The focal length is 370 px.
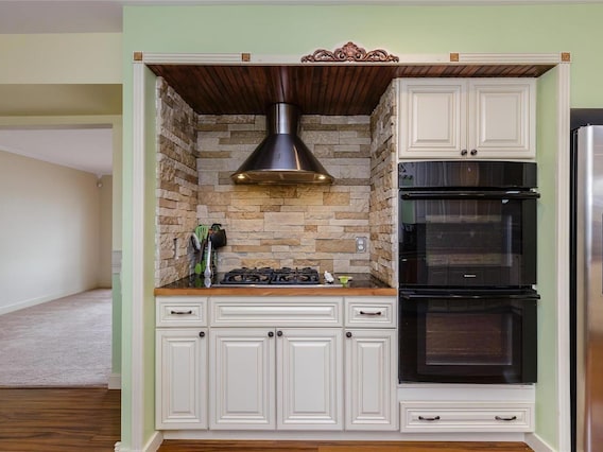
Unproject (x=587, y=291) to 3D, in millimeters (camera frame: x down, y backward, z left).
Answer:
(335, -1923, -1466)

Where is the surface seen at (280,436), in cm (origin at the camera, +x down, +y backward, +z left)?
(127, -224, 13)

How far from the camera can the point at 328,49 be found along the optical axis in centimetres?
202

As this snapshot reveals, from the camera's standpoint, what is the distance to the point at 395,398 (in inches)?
85.0

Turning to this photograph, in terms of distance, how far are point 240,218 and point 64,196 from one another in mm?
6250

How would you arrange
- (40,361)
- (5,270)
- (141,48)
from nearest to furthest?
1. (141,48)
2. (40,361)
3. (5,270)

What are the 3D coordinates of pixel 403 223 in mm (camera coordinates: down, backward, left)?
(-15, -2148, -589)

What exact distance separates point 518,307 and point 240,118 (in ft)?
7.45

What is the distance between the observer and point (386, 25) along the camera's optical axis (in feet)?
6.67

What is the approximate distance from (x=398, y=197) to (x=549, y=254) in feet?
2.90

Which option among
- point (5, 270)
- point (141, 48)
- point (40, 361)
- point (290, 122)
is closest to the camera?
point (141, 48)

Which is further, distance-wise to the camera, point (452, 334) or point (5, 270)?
point (5, 270)

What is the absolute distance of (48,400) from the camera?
288 cm

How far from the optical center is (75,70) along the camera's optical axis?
2366 mm

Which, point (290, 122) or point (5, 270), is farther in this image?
point (5, 270)

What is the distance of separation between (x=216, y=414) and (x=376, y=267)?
4.59 feet

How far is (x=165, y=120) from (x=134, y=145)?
31 centimetres

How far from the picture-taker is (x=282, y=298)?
2173 millimetres

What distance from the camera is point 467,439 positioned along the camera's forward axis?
2.22m

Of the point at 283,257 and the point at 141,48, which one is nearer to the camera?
the point at 141,48

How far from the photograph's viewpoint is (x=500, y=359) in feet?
7.01

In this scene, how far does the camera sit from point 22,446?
2.28 m

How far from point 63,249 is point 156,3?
6.84 m
